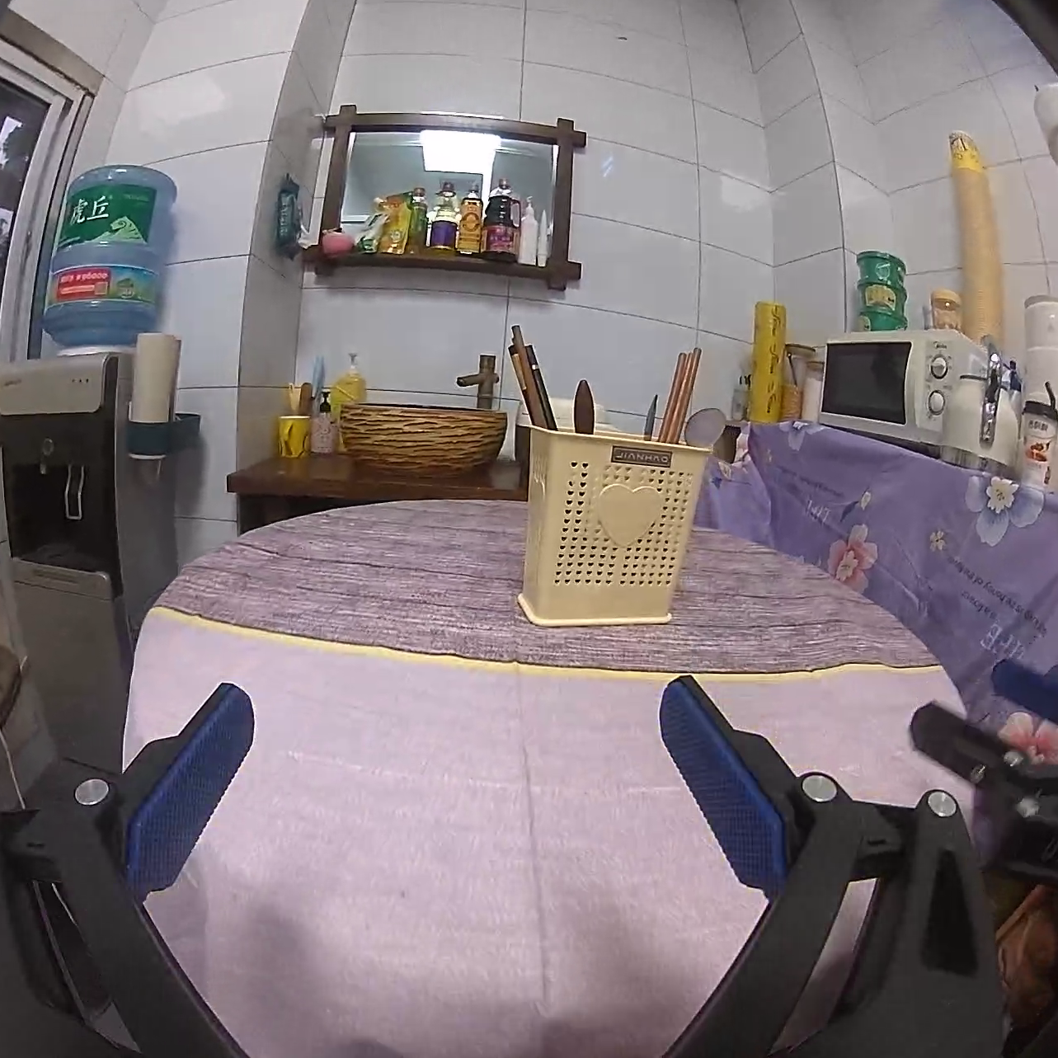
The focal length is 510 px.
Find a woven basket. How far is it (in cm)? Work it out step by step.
Location: (389, 438)
Edges: (421, 472), (424, 405)
Span in pixels = sqrt((424 - 421)^2 + (472 - 405)^2) = 67 px
Physical span: about 13.6 cm
Depth = focal length * physical span / span in pixels = 510 * 13.6 / 67 = 103.5 cm
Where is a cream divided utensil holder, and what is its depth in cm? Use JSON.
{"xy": [613, 501], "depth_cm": 37.3}
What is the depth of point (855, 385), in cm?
88.0
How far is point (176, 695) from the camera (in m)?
0.260
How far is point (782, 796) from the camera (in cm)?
6.3
